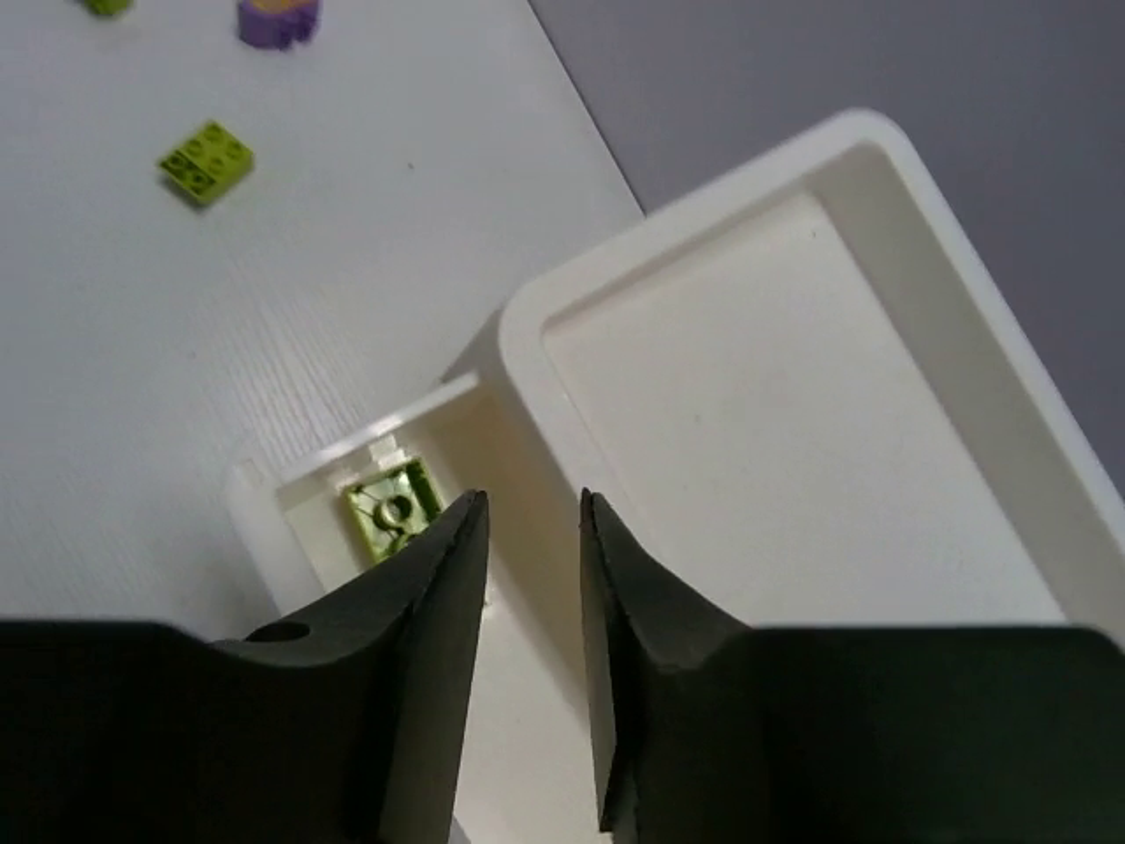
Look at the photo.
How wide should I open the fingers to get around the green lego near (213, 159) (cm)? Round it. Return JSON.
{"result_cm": 5}

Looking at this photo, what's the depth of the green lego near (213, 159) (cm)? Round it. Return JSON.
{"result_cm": 42}

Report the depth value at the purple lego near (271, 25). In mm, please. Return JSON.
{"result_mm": 454}

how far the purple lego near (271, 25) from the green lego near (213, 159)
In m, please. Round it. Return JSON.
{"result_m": 0.11}

